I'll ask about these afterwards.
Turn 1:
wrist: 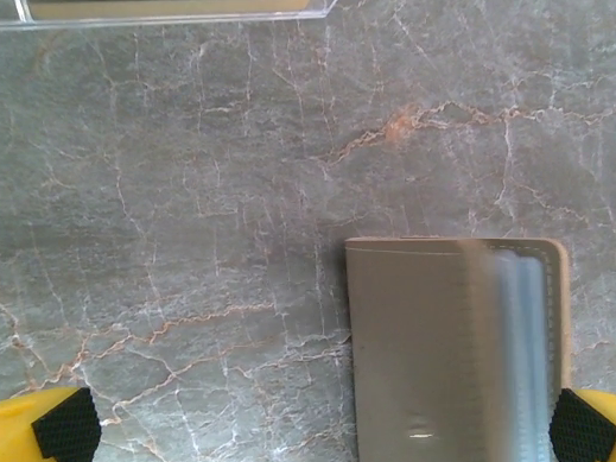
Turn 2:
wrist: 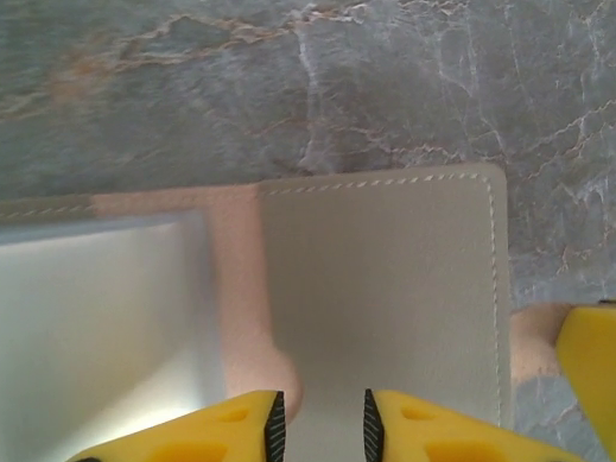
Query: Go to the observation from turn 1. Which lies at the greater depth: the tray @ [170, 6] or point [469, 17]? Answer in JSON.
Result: {"answer": "point [469, 17]"}
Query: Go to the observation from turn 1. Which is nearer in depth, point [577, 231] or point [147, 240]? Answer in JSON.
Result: {"answer": "point [147, 240]"}
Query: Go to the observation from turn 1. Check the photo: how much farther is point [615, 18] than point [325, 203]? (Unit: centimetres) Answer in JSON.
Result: {"answer_cm": 8.0}
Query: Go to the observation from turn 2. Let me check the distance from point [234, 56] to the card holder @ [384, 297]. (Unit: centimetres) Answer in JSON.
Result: {"answer_cm": 7.9}
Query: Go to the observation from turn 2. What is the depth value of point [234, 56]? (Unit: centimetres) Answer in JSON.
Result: {"answer_cm": 12.9}
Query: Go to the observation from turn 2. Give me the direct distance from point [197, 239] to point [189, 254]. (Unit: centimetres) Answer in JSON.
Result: {"answer_cm": 0.5}
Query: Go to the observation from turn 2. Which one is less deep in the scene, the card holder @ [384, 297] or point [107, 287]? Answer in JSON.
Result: {"answer": "point [107, 287]"}
